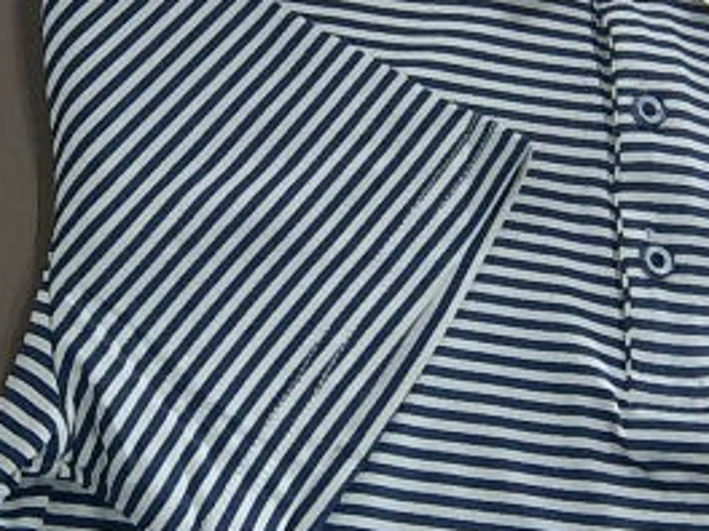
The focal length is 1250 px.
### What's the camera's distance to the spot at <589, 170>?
0.38 m

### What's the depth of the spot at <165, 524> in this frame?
0.32 m

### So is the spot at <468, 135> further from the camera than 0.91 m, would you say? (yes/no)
no

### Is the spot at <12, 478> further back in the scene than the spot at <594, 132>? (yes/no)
no

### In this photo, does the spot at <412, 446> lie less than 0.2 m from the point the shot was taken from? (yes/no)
no

